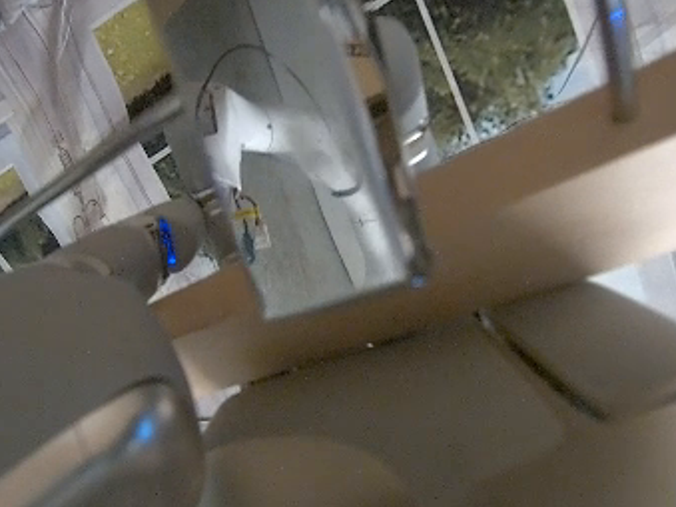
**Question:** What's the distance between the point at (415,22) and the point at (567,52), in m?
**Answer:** 0.097 meters

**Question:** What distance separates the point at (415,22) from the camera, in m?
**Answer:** 0.310 meters

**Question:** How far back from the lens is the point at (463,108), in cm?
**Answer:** 31.7 centimeters

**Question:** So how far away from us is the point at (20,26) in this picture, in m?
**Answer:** 0.419 meters

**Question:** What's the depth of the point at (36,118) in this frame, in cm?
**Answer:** 45.1 centimeters

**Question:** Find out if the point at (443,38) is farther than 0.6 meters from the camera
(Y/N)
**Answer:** N

